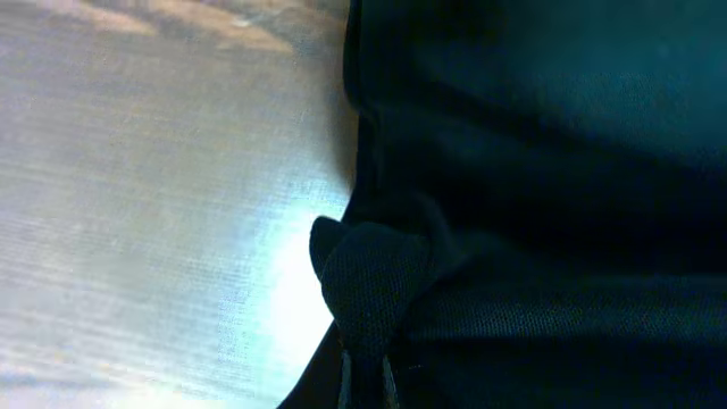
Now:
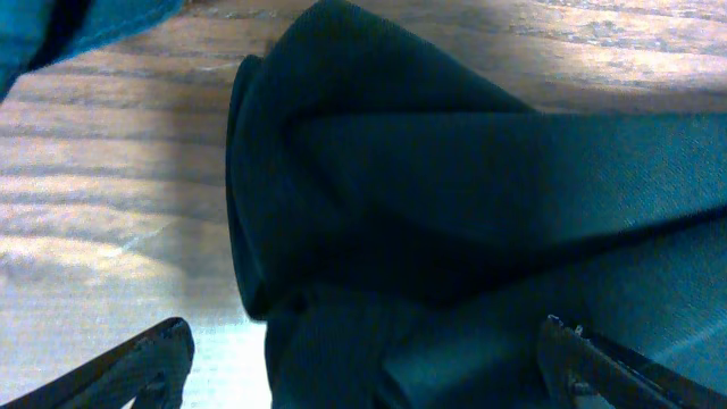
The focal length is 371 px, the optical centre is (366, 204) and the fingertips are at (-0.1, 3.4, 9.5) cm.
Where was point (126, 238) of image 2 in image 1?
[254, 12]
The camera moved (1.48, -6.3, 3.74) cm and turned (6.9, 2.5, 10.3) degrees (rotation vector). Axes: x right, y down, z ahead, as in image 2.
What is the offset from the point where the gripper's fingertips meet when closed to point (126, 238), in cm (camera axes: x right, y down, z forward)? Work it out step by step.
Same point in image 1: (254, 12)
Lens distortion: small
Without the rotation = (254, 12) rotated by (-6.9, -2.5, -10.3) degrees = (214, 86)
Parallax in y = 86 - 238 = -152 px
Pixels from centre = 86 - 204 = -118 px
Depth = (focal length × move down - pixels from centre × move ahead) / parallax = (371 × (-6.3) - (-118) × 3.74) / (-152) = (-2337.3 - (-441.32)) / (-152) = -1895.98 / (-152) = 12.5 cm
Right of the camera = (x - centre x) × depth / focal length = (126 - 366) × 12.5 / 371 = -8.1 cm
Down from the camera = (y - centre y) × depth / focal length = (238 - 204) × 12.5 / 371 = 1.1 cm
From the fingertips = (right, down, depth) - fingertips = (-8.1, 1.1, 12.5) - (-0.1, 3.4, 9.5) = (-8.0, -2.3, 3.0) cm
Is that point where the fingertips would close? no
